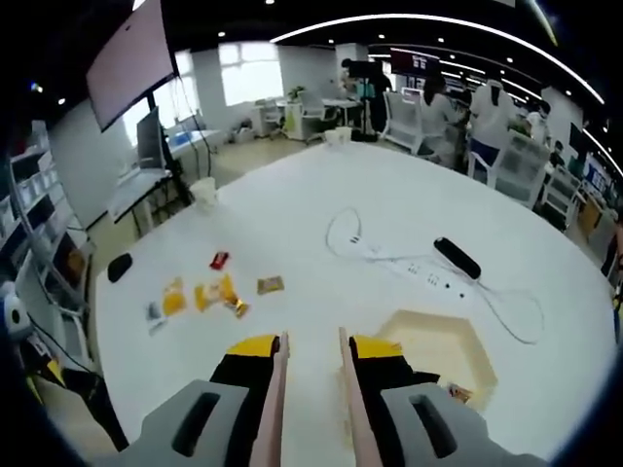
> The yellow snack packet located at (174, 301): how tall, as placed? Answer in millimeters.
20
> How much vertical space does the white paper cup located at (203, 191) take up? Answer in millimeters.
81
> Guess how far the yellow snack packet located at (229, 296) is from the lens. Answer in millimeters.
317
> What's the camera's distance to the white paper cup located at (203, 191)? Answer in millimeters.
476
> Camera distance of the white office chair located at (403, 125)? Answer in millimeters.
1488
